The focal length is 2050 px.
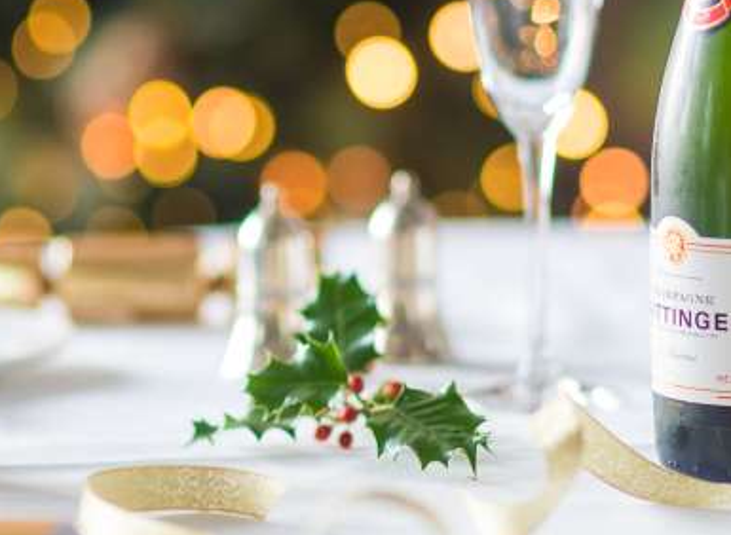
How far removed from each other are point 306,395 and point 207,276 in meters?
0.32

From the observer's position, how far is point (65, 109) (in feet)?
7.70

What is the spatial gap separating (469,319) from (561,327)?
6cm

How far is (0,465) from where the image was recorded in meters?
0.96

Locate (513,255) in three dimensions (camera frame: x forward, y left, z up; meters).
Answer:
(1.47, -0.11, 0.01)

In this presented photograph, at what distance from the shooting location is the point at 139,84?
231cm

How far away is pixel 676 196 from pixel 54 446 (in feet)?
1.06

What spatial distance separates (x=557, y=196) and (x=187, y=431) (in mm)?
1616

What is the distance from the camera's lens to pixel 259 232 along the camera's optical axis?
119 centimetres

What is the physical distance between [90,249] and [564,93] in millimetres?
381

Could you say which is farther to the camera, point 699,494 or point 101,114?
point 101,114

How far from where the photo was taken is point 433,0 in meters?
2.30

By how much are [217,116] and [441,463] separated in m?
1.45

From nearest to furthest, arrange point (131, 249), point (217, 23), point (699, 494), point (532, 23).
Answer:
point (699, 494)
point (532, 23)
point (131, 249)
point (217, 23)

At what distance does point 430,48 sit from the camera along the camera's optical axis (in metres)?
2.32

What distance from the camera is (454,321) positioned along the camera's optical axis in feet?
4.20

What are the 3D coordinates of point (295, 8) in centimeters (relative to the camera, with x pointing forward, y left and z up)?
(227, 8, 29)

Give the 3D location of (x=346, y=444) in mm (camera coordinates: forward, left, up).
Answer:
(982, 9, -84)

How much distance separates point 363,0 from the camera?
230 cm

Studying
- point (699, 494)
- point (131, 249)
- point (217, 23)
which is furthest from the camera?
point (217, 23)

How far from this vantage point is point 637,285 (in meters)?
1.35

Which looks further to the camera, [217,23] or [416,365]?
[217,23]
